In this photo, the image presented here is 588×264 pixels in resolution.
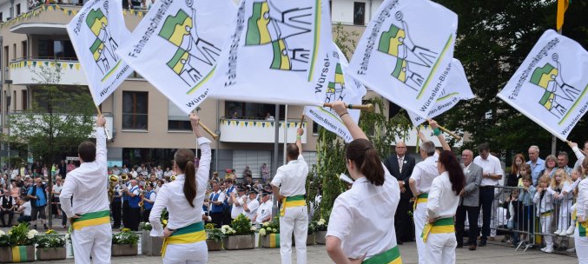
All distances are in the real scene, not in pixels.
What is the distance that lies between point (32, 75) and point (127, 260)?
31.5 metres

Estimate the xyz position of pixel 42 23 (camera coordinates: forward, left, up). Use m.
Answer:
(41.52, 13.72, 5.91)

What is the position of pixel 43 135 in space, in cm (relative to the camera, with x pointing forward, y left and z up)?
(2946, 970, -12)

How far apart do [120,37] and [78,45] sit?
1.85 ft

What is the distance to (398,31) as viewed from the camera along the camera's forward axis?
9.68m

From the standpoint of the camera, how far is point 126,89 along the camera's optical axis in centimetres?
4300

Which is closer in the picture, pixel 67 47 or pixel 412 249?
pixel 412 249

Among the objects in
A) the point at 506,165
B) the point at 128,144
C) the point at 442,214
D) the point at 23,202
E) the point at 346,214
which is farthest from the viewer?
the point at 128,144

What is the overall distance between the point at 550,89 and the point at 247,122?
32693 mm

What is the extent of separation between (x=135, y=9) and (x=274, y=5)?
36.0m

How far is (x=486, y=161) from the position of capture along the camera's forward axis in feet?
51.7

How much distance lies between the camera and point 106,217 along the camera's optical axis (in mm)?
8917

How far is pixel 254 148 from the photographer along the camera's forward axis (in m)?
45.2

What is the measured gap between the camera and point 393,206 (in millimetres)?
5241

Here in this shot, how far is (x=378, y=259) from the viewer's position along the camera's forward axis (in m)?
5.16

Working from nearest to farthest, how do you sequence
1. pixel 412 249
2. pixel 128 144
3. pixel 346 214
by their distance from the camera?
pixel 346 214
pixel 412 249
pixel 128 144

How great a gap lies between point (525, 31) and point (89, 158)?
73.5 feet

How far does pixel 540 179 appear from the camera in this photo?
48.8ft

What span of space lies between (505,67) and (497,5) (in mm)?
2339

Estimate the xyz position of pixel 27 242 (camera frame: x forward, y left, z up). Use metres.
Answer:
(13.31, 4.68, -1.94)

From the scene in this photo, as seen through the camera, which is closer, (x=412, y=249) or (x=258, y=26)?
(x=258, y=26)

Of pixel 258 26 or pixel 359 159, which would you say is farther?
pixel 258 26

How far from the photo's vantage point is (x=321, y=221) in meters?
16.1
